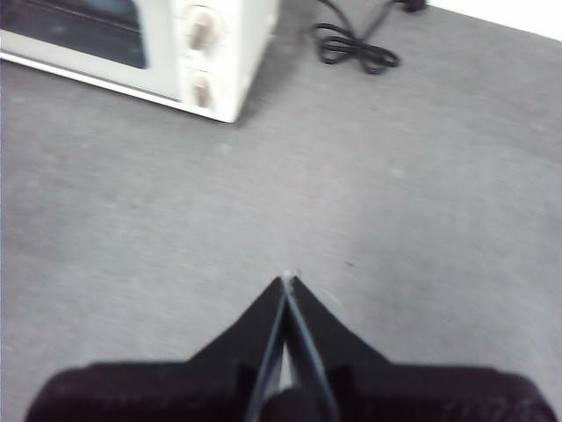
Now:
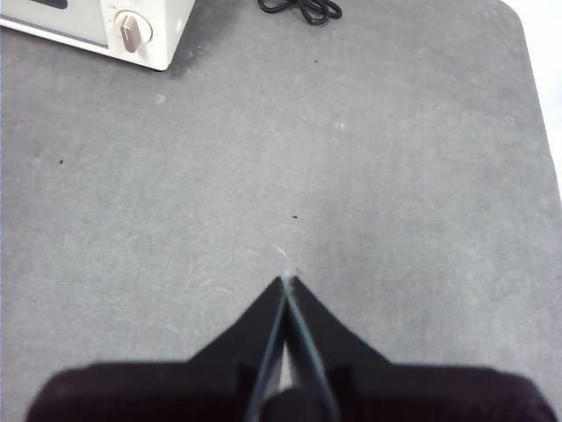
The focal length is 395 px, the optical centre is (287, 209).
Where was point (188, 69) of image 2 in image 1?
[252, 120]
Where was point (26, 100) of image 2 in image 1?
[107, 149]
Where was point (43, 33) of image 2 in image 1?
[125, 90]
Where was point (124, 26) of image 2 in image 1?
[196, 85]
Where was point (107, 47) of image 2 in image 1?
[180, 101]
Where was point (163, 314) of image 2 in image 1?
hidden
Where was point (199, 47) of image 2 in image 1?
[263, 98]
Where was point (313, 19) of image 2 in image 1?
[371, 69]
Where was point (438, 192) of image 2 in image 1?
[501, 243]
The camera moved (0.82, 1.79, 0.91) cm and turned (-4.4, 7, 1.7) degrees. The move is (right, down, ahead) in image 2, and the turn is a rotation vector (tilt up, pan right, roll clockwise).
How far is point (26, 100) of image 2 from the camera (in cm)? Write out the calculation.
In image 1: (107, 149)
Lens distortion: small
With the camera's turn undone = (107, 149) rotated by (4.4, -7, -1.7) degrees = (39, 119)
Parallax in y = 119 - 100 = 19 px
Pixels from centre = 119 - 209 = -90 px
Depth = (focal length × move down - pixels from centre × move ahead) / parallax = (395 × 1.79 - (-90) × 0.91) / 19 = (707.05 - (-81.9)) / 19 = 788.95 / 19 = 41.5 cm
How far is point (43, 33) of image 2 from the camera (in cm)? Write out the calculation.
In image 1: (125, 90)
Lens distortion: small
With the camera's turn undone = (125, 90) rotated by (4.4, -7, -1.7) degrees = (55, 53)
Parallax in y = 53 - 33 = 20 px
Pixels from centre = 53 - 209 = -156 px
Depth = (focal length × move down - pixels from centre × move ahead) / parallax = (395 × 1.79 - (-156) × 0.91) / 20 = (707.05 - (-141.96)) / 20 = 849.01 / 20 = 42.5 cm
